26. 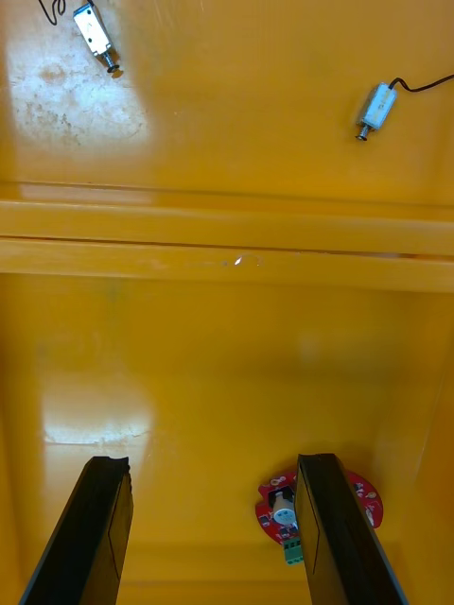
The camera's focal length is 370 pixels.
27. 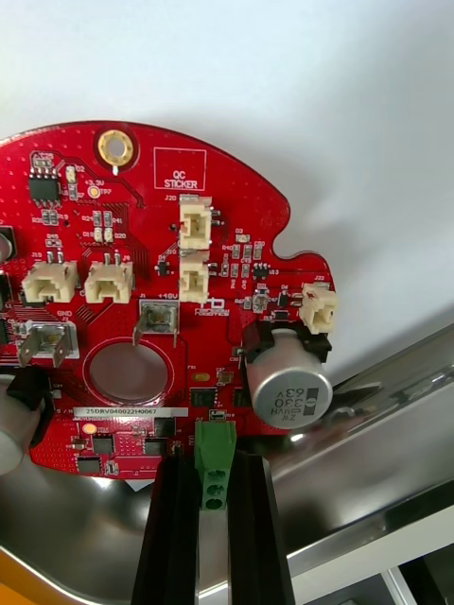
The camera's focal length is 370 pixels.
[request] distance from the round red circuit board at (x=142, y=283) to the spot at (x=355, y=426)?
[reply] Around 78 mm.
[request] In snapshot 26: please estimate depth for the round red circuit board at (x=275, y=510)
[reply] Around 255 mm.
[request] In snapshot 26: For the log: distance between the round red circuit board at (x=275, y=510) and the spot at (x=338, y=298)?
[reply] Around 153 mm.
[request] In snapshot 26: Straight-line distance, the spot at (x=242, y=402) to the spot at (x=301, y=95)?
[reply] Around 191 mm.
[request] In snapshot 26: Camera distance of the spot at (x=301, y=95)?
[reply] Around 200 mm.
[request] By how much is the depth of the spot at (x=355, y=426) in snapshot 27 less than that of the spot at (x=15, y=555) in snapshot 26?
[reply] 167 mm.
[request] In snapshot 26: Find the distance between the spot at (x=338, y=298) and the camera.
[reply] Around 234 mm.
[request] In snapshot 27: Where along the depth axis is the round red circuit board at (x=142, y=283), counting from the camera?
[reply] Around 87 mm.
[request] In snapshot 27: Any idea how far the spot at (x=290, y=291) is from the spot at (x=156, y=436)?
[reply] Around 57 mm.
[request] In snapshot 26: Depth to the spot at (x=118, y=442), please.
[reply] Around 259 mm.
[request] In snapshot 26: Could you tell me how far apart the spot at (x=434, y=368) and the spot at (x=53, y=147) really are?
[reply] Around 277 mm.
